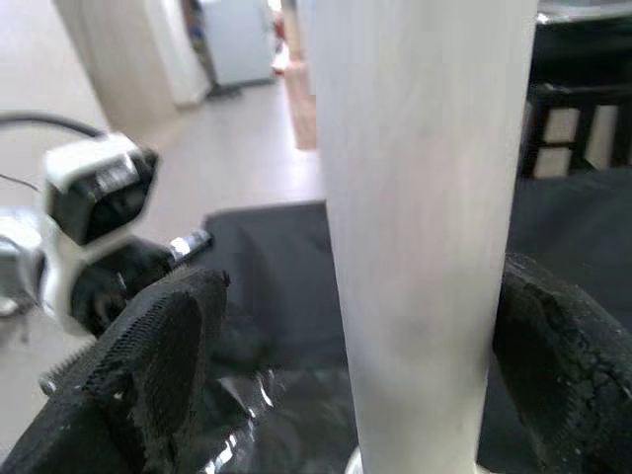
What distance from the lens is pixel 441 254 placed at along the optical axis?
0.067m

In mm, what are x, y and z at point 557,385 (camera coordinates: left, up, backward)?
(-39, -25, -65)

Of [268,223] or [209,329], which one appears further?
[268,223]

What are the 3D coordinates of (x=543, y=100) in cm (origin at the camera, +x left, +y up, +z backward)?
(-46.5, 27.3, -82.2)

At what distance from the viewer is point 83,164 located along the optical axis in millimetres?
197

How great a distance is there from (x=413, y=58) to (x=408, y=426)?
0.074 meters

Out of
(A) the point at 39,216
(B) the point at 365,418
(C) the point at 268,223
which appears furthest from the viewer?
(C) the point at 268,223

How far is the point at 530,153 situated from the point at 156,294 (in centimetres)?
95.4

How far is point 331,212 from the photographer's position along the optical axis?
74 mm

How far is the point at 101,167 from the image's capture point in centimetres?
20.2

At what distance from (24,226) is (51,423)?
25.8 centimetres

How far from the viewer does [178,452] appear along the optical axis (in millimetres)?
67

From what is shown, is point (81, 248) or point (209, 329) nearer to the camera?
point (209, 329)

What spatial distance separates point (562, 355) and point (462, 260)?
2.1 centimetres

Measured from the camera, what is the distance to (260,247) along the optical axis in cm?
41.9

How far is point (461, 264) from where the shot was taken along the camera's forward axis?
0.225ft

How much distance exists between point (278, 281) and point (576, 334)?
316 mm

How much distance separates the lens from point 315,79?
6.5 cm

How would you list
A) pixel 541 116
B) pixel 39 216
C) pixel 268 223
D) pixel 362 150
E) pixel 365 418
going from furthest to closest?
1. pixel 541 116
2. pixel 268 223
3. pixel 39 216
4. pixel 365 418
5. pixel 362 150

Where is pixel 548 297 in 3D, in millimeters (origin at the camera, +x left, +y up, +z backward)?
(-41, -12, -71)

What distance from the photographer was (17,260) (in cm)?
24.4

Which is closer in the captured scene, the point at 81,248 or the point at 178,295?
the point at 178,295

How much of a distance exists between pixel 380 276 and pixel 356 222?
0.011 meters
